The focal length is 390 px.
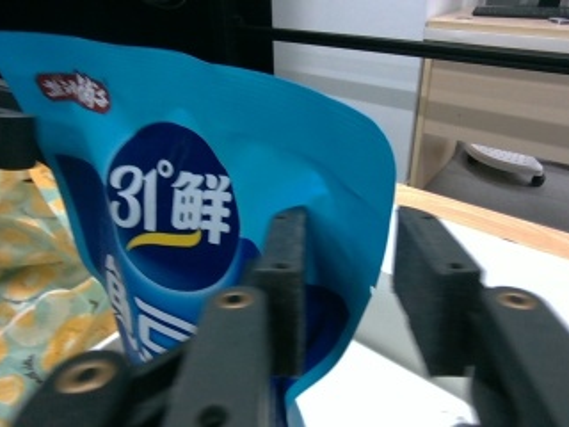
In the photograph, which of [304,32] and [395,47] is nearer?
[395,47]

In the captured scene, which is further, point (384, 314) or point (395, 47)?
point (395, 47)

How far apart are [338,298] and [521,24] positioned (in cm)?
143.8

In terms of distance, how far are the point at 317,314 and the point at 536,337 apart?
0.099 metres

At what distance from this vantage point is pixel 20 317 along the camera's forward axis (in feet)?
0.922

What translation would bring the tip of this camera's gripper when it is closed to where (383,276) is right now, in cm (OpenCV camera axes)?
(6.0, 4.2, 18.9)

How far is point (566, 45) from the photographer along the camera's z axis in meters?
1.041

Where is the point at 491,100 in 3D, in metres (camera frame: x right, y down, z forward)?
(0.733, -0.399, 1.301)

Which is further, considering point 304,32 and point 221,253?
point 304,32

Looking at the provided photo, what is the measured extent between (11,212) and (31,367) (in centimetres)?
19.3

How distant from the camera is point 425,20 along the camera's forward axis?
4.274 feet

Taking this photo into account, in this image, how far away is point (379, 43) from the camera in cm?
113.7

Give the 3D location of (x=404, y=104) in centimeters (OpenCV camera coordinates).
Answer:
(47.4, -43.1, 148.4)

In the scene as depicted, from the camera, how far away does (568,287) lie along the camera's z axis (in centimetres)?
37.3

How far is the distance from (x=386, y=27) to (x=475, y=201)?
82.4 centimetres

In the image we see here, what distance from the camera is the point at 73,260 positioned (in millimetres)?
416

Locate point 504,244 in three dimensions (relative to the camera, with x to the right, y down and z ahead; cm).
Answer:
(26.2, 3.7, 43.8)

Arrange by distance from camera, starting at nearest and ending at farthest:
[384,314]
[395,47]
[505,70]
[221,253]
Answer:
[221,253] < [384,314] < [395,47] < [505,70]

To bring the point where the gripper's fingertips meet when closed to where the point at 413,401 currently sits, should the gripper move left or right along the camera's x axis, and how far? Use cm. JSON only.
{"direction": "right", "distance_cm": 7.9}

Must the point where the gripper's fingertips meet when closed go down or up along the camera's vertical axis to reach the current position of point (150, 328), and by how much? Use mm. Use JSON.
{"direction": "down", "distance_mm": 47}

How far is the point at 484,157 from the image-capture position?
5.882 feet

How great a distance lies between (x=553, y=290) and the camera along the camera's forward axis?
37.1 centimetres

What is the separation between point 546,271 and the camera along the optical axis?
395 millimetres

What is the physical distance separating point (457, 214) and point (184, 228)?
18.01 inches

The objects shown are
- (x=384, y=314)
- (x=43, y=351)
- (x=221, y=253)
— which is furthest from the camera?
(x=384, y=314)

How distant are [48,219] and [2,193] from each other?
0.046 metres

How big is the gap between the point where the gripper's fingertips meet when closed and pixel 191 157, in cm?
7.7
